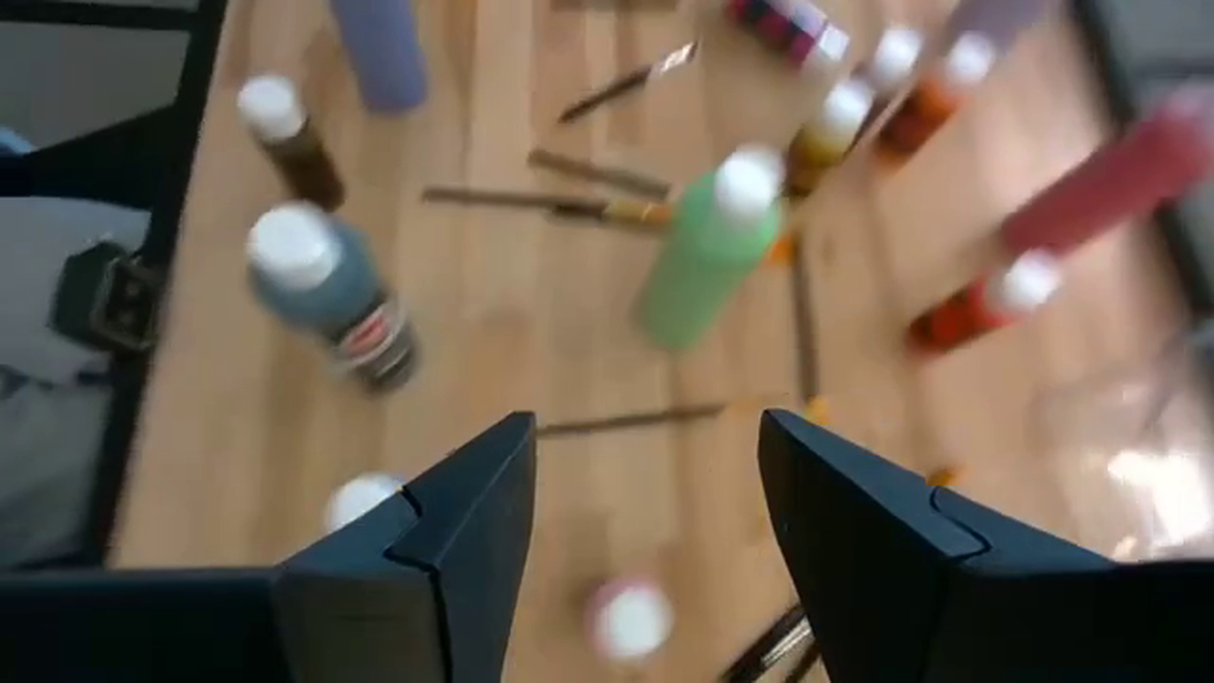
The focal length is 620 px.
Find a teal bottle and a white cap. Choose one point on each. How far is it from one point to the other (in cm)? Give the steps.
Teal bottle: pixel (727, 215), depth: about 27.5 cm
White cap: pixel (293, 247), depth: about 23.6 cm
Gap across the image: about 17.6 cm
Depth gap = 27.5 - 23.6 = 3.9 cm
Total distance = sqrt(gap across the image^2 + depth gap^2) = sqrt(17.6^2 + 3.9^2) = 18.0 cm
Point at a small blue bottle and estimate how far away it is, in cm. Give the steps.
Position in the image: (313, 277)
Opposite edges: (310, 330), (369, 253)
Size in the image = sqrt((369 - 310)^2 + (330 - 253)^2) = 97 px
Physical size: about 4.1 cm
Depth = focal length * physical size / size in the image = 620 * 4.1 / 97 = 26.2 cm
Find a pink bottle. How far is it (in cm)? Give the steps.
Position in the image: (1140, 171)
Opposite edges: (1096, 150), (1145, 215)
Size in the image = sqrt((1145 - 1096)^2 + (215 - 150)^2) = 81 px
Physical size: about 5.1 cm
Depth = focal length * physical size / size in the image = 620 * 5.1 / 81 = 39.0 cm
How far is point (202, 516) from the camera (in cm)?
34.6
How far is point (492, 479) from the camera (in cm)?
7.8
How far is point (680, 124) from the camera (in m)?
0.47
